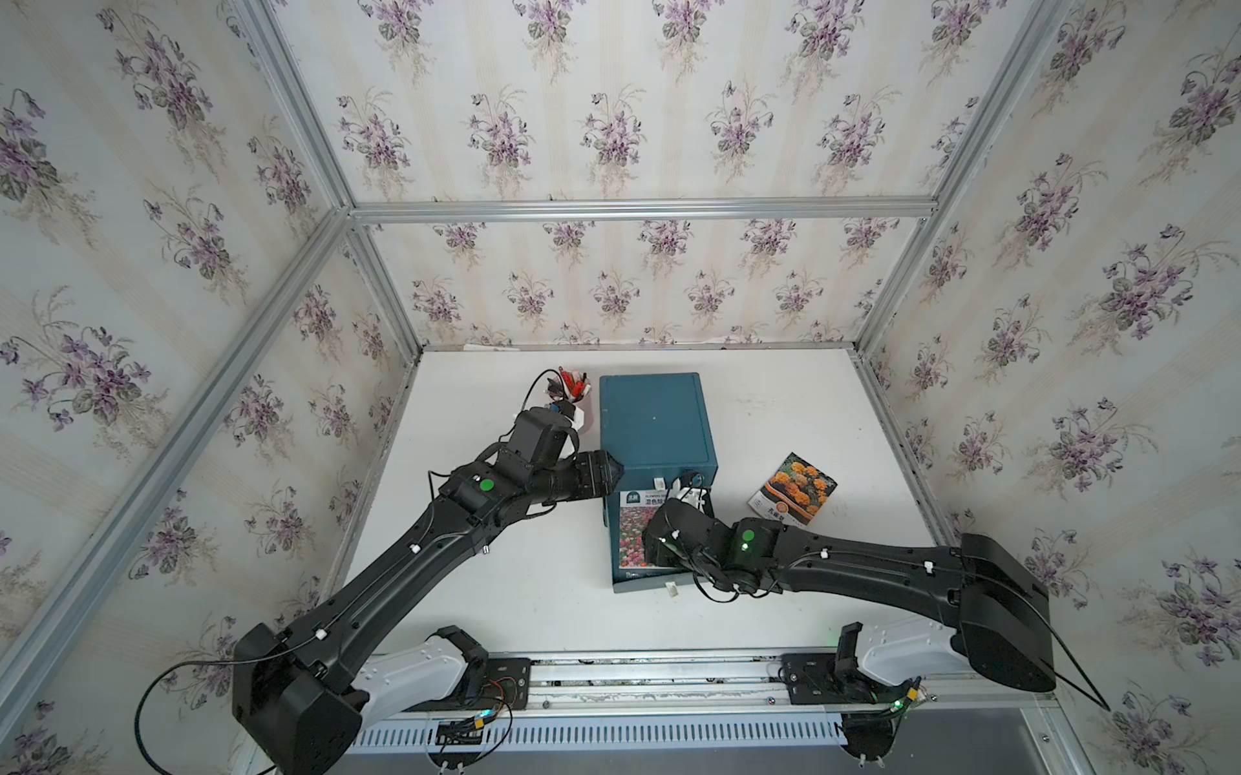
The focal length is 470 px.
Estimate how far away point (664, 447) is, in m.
0.771
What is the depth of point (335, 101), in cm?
81.6
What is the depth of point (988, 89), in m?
0.822
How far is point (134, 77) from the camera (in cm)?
55.9
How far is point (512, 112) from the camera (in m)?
0.849
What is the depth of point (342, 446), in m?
0.967
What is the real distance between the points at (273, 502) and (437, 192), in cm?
64.1
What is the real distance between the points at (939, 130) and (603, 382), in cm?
77.9
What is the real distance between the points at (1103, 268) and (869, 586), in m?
0.601
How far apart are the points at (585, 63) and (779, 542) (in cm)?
81.0
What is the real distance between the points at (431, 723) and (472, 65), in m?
1.052
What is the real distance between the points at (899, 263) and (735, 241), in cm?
38.5
